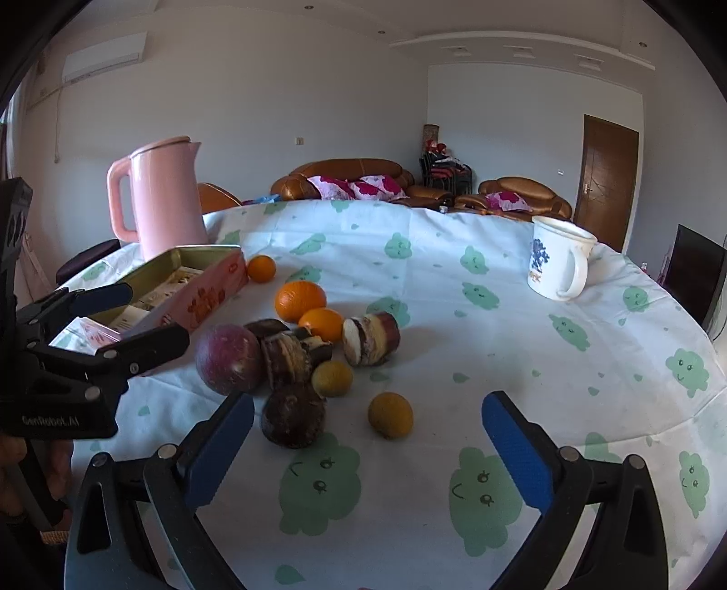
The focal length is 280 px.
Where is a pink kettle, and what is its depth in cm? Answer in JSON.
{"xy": [160, 170], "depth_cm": 32.1}
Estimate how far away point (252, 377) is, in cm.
16.8
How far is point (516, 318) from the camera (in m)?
0.273
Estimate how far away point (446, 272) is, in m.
0.369
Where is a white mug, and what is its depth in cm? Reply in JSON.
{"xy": [561, 246], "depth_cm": 27.6}
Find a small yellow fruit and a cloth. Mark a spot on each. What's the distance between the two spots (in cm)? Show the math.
Small yellow fruit: at (331, 380), depth ≈ 17.8 cm
Cloth: at (382, 486), depth ≈ 13.1 cm
Gap in the image plane ≈ 6.0 cm
Depth gap = 17.8 − 13.1 = 4.7 cm
Total distance = √(gap in the image plane² + depth gap²) = √(6.0² + 4.7²) = 7.6 cm
